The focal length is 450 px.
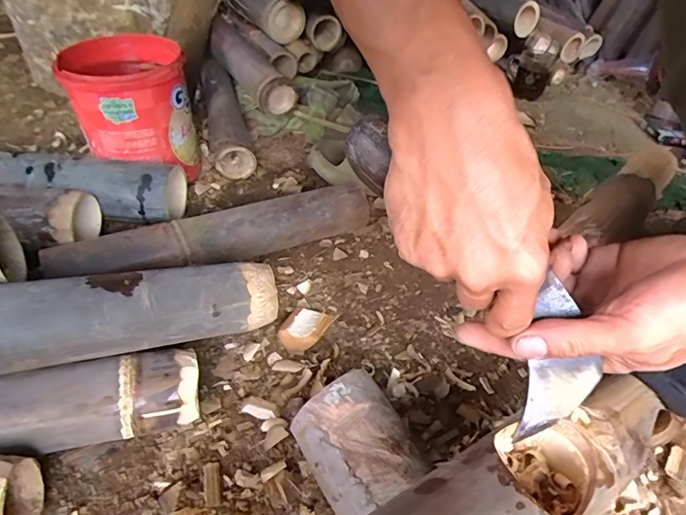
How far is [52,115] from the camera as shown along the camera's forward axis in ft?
2.281

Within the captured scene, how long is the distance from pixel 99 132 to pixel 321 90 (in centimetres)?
36.9

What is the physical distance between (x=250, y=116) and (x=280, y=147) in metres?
0.091

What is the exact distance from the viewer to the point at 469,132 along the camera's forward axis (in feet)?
0.683

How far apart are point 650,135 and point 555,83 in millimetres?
288

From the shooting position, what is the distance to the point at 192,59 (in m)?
0.768

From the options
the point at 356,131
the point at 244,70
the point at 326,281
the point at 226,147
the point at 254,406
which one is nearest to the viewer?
the point at 356,131

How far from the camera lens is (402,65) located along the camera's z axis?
22.6 centimetres

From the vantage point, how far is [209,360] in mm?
415

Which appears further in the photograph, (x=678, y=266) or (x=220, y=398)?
(x=220, y=398)

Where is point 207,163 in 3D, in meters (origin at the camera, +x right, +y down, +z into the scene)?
(-0.190, -0.132, 0.638)

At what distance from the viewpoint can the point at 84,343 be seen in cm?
31.4

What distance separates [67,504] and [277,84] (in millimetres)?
573

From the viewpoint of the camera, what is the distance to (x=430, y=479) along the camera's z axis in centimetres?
25.0

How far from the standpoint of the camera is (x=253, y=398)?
389 mm

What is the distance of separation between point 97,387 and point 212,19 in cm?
70.5

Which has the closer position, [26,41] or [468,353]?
[468,353]

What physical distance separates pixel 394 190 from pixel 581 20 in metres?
1.465

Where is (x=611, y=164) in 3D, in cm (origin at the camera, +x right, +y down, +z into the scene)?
(43.6, -15.0, 74.3)

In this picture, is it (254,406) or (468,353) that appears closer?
(254,406)

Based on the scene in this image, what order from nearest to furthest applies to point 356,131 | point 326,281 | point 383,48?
point 383,48 < point 356,131 < point 326,281

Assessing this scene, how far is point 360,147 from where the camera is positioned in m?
0.268

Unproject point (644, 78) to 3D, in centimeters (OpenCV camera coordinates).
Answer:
(69.6, -41.4, 106.1)
